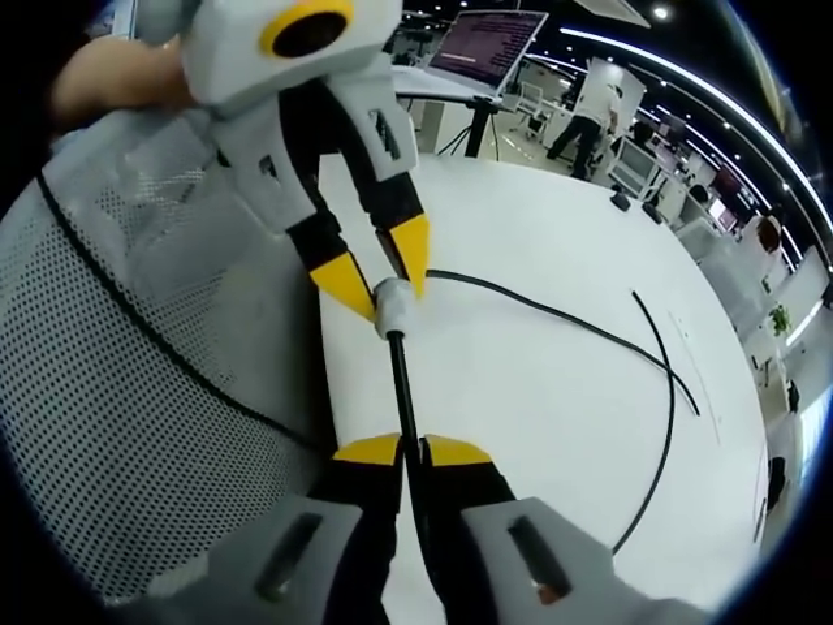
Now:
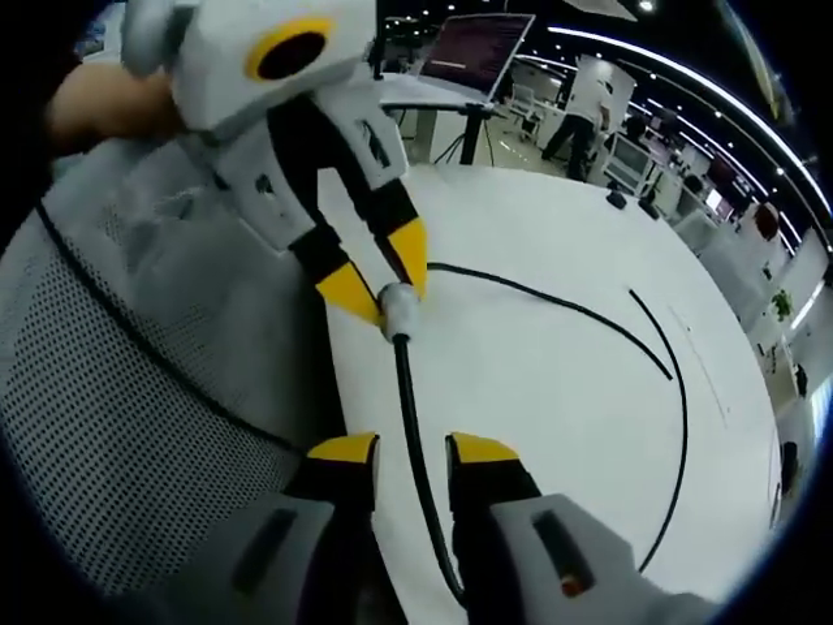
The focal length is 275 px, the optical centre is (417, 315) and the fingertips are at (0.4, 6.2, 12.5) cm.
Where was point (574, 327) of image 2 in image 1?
[569, 334]
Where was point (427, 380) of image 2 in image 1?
[419, 377]
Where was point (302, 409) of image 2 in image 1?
[294, 395]
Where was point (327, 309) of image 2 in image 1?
[320, 298]
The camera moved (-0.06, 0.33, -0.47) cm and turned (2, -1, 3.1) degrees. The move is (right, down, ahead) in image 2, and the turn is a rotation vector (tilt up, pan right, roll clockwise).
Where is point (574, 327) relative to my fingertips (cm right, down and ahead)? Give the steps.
Same point in image 1: (569, 334)
Lens distortion: too large to triangulate
Depth ~ 29.4 cm
Right of the camera ~ 18.9 cm
Down from the camera ~ 1.5 cm
From the fingertips = (right, down, depth) - fingertips = (18.9, 1.5, 29.4) - (0.4, 6.2, 12.5) = (18.5, -4.7, 16.9) cm
Between the fingers? no
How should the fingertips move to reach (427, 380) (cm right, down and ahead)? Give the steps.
Same point in image 1: (419, 377)
Lens distortion: small
With the camera's turn undone = (419, 377) rotated by (-2, 1, -3.1) degrees = (427, 387)
Parallax in y = 387 - 380 = 7 px, too small to triangulate
Depth ~ 23.4 cm
Right of the camera ~ 0.8 cm
Down from the camera ~ 5.7 cm
From the fingertips = (right, down, depth) - fingertips = (0.8, 5.7, 23.4) - (0.4, 6.2, 12.5) = (0.4, -0.5, 10.9) cm
Between the fingers? no
